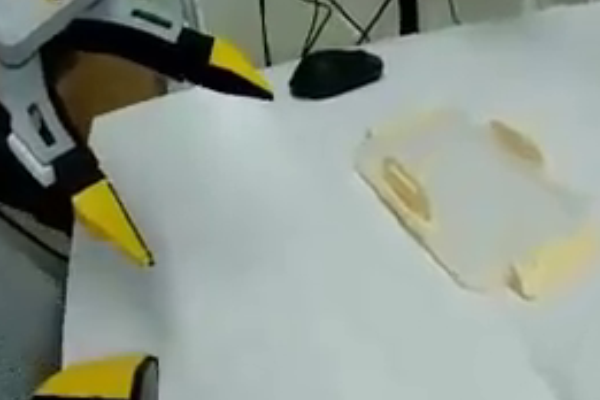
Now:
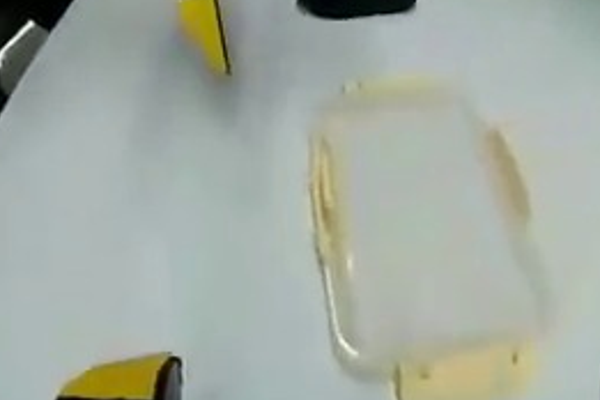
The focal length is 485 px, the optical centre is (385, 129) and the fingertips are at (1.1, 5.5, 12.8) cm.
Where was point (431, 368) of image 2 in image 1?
[536, 262]
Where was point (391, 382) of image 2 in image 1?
[507, 285]
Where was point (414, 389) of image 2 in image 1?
[533, 280]
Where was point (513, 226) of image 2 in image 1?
[534, 170]
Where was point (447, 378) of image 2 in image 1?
[547, 265]
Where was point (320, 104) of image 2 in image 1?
[354, 149]
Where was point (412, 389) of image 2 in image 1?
[531, 281]
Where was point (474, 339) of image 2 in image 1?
[545, 241]
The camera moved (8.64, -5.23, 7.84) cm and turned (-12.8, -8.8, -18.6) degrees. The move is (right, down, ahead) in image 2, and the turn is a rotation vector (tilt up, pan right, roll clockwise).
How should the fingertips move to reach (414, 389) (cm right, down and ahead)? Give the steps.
Same point in image 1: (533, 280)
Lens distortion: too large to triangulate
Depth by eye ≈ 18.1 cm
Right of the camera ≈ 1.2 cm
Down from the camera ≈ 10.8 cm
From the fingertips = (right, down, depth) - fingertips = (1.2, 10.8, 18.1) - (1.1, 5.5, 12.8) = (0.1, 5.3, 5.3) cm
Between the fingers? no
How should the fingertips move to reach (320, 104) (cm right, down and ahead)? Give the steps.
Same point in image 1: (354, 149)
Lens distortion: small
Without the rotation = (354, 149) rotated by (12.8, 8.8, 18.6) degrees = (441, 42)
Parallax in x = 441 - 320 = 121 px
Pixels from centre = 441 - 385 = 56 px
Depth = (focal length · move right - pixels from centre · move ahead) / parallax = (485 · 8.64 - 56 · 7.84) / 121 = (4190.4 - 439.04) / 121 = 3751.36 / 121 = 31.0 cm
Right of the camera = (x - centre x) · depth / focal length = (320 - 385) · 31.0 / 485 = -4.2 cm
Down from the camera = (y - centre y) · depth / focal length = (104 - 129) · 31.0 / 485 = -1.6 cm
From the fingertips = (right, down, depth) - fingertips = (-4.2, -1.6, 31.0) - (1.1, 5.5, 12.8) = (-5.3, -7.1, 18.2) cm
Between the fingers? no
